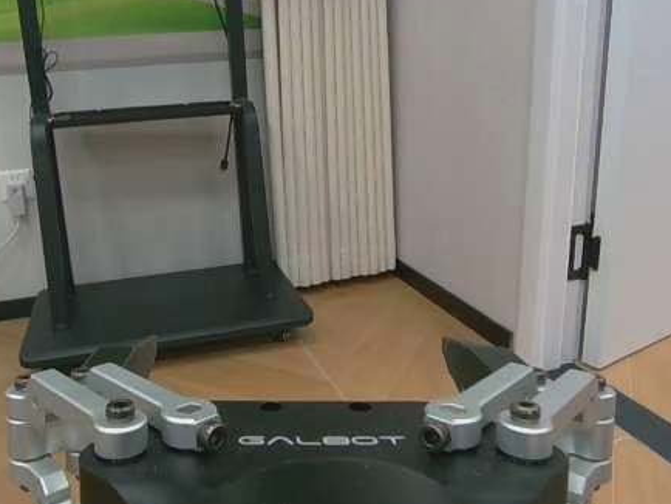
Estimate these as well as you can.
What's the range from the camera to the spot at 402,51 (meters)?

1.72

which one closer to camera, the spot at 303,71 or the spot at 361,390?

spot at 361,390

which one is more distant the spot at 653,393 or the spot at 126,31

spot at 126,31

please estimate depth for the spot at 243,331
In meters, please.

1.47

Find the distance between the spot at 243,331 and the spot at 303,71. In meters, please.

0.73

